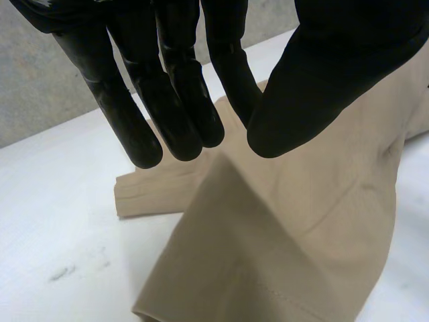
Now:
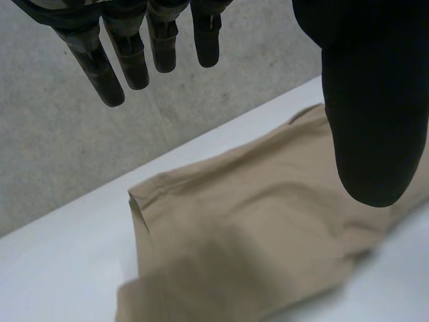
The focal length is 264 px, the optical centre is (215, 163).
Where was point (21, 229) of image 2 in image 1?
[22, 141]
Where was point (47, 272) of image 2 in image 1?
[52, 169]
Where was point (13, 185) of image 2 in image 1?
[13, 101]
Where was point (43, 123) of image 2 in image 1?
[37, 44]
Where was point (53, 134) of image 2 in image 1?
[48, 55]
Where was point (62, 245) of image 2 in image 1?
[61, 153]
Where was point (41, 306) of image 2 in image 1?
[50, 189]
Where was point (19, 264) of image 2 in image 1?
[27, 165]
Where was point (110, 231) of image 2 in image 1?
[102, 144]
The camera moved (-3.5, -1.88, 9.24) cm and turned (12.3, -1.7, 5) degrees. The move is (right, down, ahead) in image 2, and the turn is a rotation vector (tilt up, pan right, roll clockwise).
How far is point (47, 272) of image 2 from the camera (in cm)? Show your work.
In image 1: (52, 169)
Lens distortion: small
Without the rotation = (52, 169) rotated by (-12.3, 1.7, -5) degrees = (61, 240)
Shift in y = 240 - 272 = -32 px
Pixels from centre = 240 - 163 = 77 px
Depth = (focal length · move down - pixels from centre · move ahead) / shift = (264 · (-1.88) - 77 · 9.24) / (-32) = (-496.32 - 711.48) / (-32) = -1207.8 / (-32) = 37.7 cm
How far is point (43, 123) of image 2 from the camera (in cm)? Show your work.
In image 1: (37, 44)
Lens distortion: small
Without the rotation = (37, 44) rotated by (-12.3, 1.7, -5) degrees = (52, 122)
Shift in x = 52 - 43 = 9 px, too small to triangulate
Depth by eye ≈ 59.8 cm
